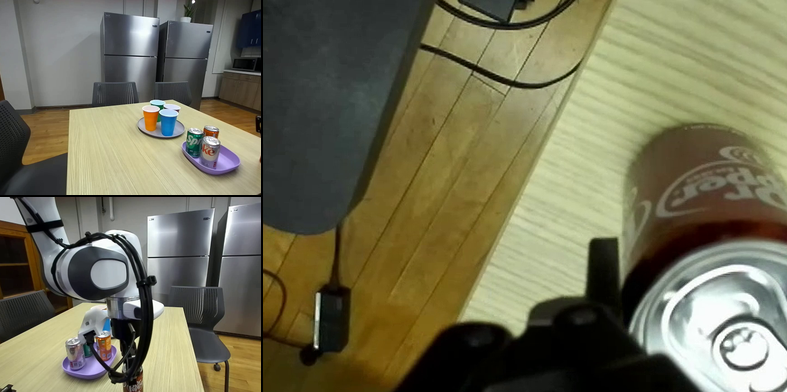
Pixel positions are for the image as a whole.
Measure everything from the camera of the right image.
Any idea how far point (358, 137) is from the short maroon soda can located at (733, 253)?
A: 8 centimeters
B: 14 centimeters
B
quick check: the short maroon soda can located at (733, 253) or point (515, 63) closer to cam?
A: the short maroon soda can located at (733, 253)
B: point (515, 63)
A
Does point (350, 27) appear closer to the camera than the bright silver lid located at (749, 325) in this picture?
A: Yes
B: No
B
